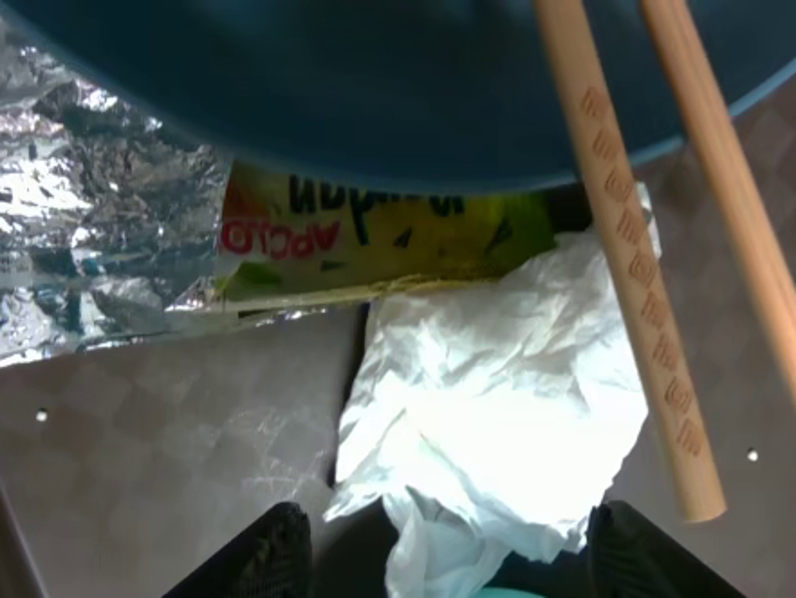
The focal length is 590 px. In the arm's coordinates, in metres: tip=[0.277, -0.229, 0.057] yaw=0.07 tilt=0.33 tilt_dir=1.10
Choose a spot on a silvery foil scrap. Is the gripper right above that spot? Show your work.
Silvery foil scrap: pixel (53, 197)
Going straight down, the gripper lands at: (406, 431)
Error right in the picture: about -0.071 m
Error up in the picture: about 0.054 m
Picture right, in the arm's axes = (cos(yaw), sin(yaw)) = (cos(0.07), sin(0.07)) = (0.998, 0.070)
Picture up, in the arm's axes = (-sin(yaw), cos(yaw)) = (-0.070, 0.998)
Move = error right * picture right + error up * picture up = -0.071 * (0.998, 0.070) + 0.054 * (-0.070, 0.998) = (-0.075, 0.049) m
Goal = tip + move = (0.277, -0.229) + (-0.075, 0.049) = (0.202, -0.180) m
Distance to move = sqrt((-0.075)^2 + 0.049^2) = 0.090 m
Lined up (within 0.02 m)? 0.090 >= 0.02, so no
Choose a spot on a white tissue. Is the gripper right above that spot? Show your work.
White tissue: pixel (495, 416)
Going straight down, the gripper lands at: (406, 431)
Error right in the picture: about 0.019 m
Error up in the picture: about 0.006 m
Picture right, in the arm's axes = (cos(yaw), sin(yaw)) = (cos(0.07), sin(0.07)) = (0.998, 0.070)
Picture up, in the arm's axes = (-sin(yaw), cos(yaw)) = (-0.070, 0.998)
Move = error right * picture right + error up * picture up = 0.019 * (0.998, 0.070) + 0.006 * (-0.070, 0.998) = (0.019, 0.007) m
Goal = tip + move = (0.277, -0.229) + (0.019, 0.007) = (0.296, -0.222) m
Distance to move = sqrt(0.019^2 + 0.007^2) = 0.02025 m
Lined up (within 0.02 m)? 0.02025 >= 0.02, so no
